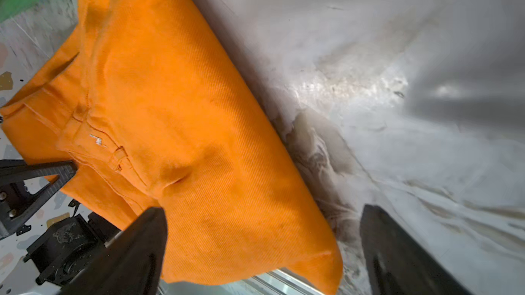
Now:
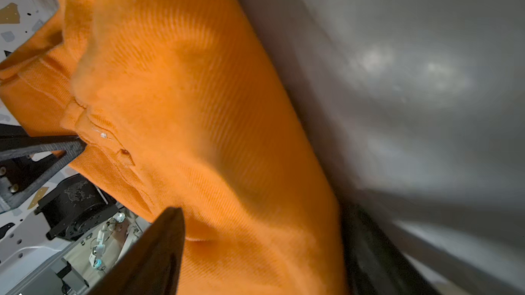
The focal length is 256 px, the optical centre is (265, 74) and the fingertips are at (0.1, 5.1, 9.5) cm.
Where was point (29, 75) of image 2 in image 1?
[33, 103]
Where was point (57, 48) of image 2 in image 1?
[59, 77]
